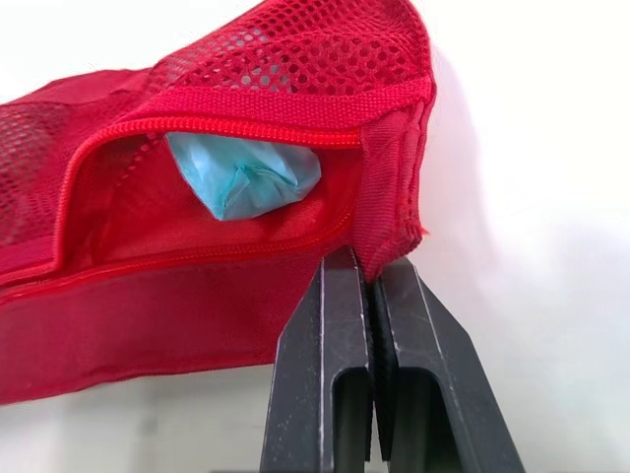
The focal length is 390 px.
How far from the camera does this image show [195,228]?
4.88 inches

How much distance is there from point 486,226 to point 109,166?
0.374ft

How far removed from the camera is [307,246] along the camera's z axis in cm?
11.3

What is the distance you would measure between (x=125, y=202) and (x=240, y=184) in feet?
0.131

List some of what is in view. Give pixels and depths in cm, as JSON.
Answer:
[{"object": "blue packet", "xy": [245, 174], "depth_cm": 11.3}]

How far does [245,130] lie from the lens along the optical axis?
0.321 feet

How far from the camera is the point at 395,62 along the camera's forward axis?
0.360 feet

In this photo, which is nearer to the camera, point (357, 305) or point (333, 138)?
point (357, 305)

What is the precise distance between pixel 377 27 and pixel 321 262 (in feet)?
0.286

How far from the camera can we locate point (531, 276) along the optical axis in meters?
0.106

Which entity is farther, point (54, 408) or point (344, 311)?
point (54, 408)

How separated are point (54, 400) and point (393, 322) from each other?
117 millimetres

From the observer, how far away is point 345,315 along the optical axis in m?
0.065

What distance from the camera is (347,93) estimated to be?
0.105 m

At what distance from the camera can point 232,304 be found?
0.370 feet

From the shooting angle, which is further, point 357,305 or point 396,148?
point 396,148

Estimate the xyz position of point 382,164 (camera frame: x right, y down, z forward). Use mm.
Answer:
(16, -17, 93)

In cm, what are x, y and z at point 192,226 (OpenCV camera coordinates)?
(-4.0, -0.3, 12.4)
